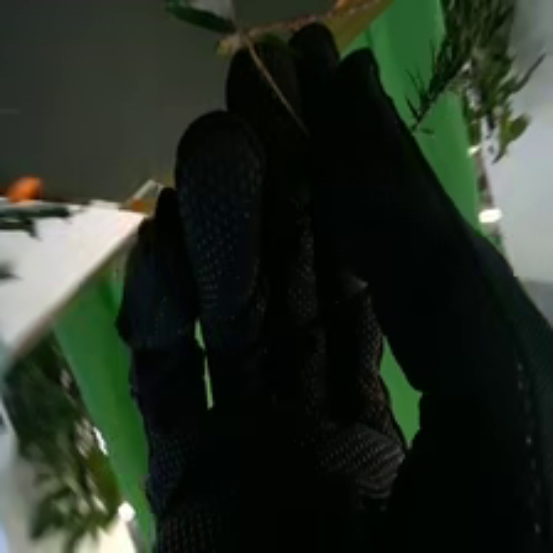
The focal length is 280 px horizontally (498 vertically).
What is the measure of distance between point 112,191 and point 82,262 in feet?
0.406

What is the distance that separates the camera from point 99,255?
1.211ft

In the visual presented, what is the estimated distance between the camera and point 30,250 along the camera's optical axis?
247 millimetres

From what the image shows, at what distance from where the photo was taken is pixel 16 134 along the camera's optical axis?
0.501ft

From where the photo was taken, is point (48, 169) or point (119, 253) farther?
point (119, 253)

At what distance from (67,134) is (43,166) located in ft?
0.078

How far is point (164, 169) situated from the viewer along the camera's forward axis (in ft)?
1.010

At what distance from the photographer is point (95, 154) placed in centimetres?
20.9

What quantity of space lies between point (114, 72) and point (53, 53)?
36 mm

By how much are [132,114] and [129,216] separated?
0.497 ft

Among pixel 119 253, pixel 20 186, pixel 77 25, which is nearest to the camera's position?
pixel 77 25

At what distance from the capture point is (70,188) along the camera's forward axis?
22.0 cm

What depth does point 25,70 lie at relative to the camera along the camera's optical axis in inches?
5.17

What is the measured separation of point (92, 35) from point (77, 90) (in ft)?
0.094

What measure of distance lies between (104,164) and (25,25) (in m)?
0.115

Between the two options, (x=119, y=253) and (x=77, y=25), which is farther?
(x=119, y=253)

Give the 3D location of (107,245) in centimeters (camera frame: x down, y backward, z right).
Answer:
(-2.1, -35.8, -22.2)

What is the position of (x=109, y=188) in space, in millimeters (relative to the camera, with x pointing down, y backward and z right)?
(-45, -260, -159)

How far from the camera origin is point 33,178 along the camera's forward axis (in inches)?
7.26

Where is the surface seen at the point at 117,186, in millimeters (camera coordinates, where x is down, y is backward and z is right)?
(-48, -267, -156)

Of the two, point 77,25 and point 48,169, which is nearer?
point 77,25

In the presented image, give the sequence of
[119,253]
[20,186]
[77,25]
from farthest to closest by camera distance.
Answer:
[119,253] > [20,186] > [77,25]

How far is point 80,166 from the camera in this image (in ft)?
0.682
